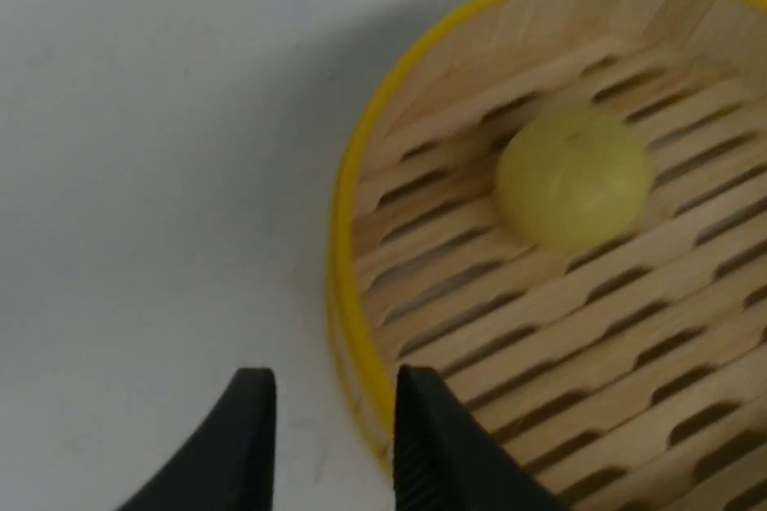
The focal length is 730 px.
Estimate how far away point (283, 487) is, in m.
0.290
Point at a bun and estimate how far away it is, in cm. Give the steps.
Location: (573, 178)
Opposite edges: (530, 241), (618, 119)
Size in the image = √((618 - 530)² + (241 - 119)²) = 150 px
Physical size ≈ 5.8 cm
Depth = focal length × physical size / size in the image = 730 × 5.8 / 150 = 28.2 cm
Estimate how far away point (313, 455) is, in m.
0.295
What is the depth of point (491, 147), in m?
0.318
